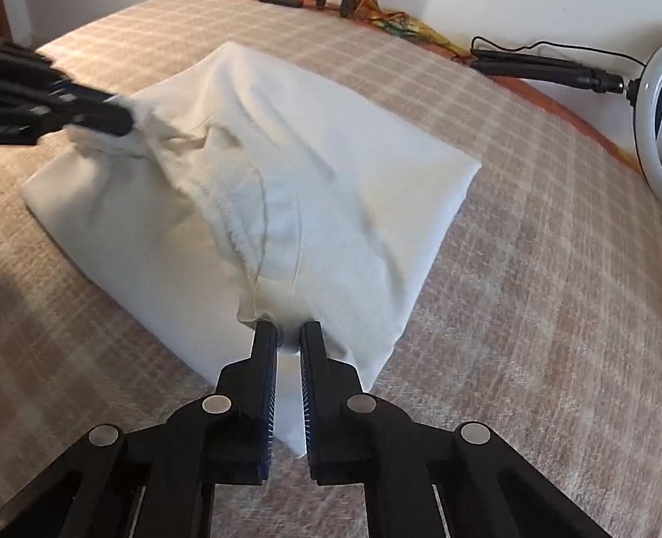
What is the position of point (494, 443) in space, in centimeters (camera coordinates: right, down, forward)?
(3.5, 3.7, 6.6)

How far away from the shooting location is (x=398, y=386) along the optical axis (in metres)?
0.16

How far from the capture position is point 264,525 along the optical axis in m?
0.12

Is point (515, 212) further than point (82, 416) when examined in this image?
Yes

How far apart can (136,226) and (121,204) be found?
19 millimetres

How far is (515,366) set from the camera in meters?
0.17

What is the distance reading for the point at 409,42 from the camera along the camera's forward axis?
1.279ft

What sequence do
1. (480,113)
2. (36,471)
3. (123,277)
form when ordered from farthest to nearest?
(480,113) > (123,277) > (36,471)

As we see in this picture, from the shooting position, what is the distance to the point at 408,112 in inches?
11.19

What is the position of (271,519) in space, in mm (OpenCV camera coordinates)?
(-20, 99, 119)

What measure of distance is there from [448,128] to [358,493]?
27.0cm

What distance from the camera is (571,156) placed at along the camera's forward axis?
0.31 meters

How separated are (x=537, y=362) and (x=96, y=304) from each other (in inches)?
9.01

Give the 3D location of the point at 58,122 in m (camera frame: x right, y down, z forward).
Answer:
(-0.130, -0.069, 0.132)

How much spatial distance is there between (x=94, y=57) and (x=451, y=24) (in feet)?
1.51

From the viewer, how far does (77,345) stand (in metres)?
0.14

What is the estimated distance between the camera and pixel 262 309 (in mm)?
119

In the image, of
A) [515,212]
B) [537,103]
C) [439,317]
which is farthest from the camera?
[537,103]

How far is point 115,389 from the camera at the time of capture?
132 millimetres

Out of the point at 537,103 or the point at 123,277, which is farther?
the point at 537,103

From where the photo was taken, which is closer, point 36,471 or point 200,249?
point 36,471

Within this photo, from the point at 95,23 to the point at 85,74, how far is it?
0.21 metres

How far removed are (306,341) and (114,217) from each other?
0.14 metres
